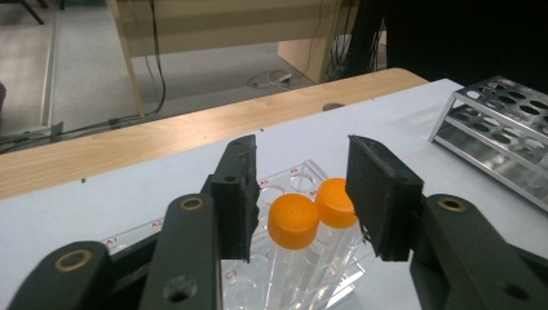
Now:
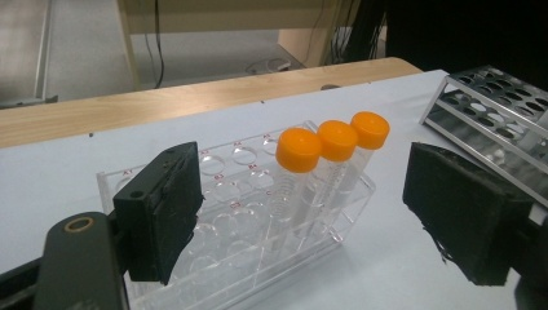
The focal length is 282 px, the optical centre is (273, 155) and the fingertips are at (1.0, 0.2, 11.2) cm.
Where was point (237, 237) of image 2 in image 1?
out of view
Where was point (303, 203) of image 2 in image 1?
[308, 265]
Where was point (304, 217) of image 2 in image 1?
[310, 278]
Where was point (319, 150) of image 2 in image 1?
[318, 222]
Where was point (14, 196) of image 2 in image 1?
out of view
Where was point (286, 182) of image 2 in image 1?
[283, 256]
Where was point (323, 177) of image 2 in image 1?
[327, 241]
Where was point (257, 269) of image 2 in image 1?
out of view
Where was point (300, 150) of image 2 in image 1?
[293, 225]
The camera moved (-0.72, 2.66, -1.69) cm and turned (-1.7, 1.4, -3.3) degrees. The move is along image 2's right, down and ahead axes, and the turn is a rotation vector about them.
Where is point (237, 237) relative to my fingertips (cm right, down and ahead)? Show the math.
In image 1: out of view, so can't triangulate
Depth by eye ≈ 14.8 cm
Right of the camera = (x - centre x) × depth / focal length = (237 - 273) × 14.8 / 282 = -1.9 cm
Down from the camera = (y - centre y) × depth / focal length = (237 - 155) × 14.8 / 282 = 4.3 cm
From the fingertips = (right, down, depth) - fingertips = (-1.9, 4.3, 14.8) - (1.0, 0.2, 11.2) = (-2.9, 4.1, 3.6) cm
Between the fingers? no
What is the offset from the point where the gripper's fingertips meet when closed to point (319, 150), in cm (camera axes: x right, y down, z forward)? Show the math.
In image 1: (318, 222)
Lens distortion: small
Corrected for the turn = (318, 222) rotated by (1.7, -1.4, 3.3) degrees = (307, 215)
Disparity in y = 215 - 150 = 65 px
Pixels from centre = 215 - 155 = 60 px
Depth = (focal length × move down - pixels from centre × move ahead) / disparity = (282 × 2.66 - 60 × (-1.69)) / 65 = (750.12 - (-101.4)) / 65 = 851.52 / 65 = 13.1 cm
Right of the camera = (x - centre x) × depth / focal length = (319 - 273) × 13.1 / 282 = 2.1 cm
Down from the camera = (y - centre y) × depth / focal length = (150 - 155) × 13.1 / 282 = -0.2 cm
From the fingertips = (right, down, depth) - fingertips = (2.1, -0.2, 13.1) - (1.0, 0.2, 11.2) = (1.1, -0.4, 1.9) cm
Between the fingers? no
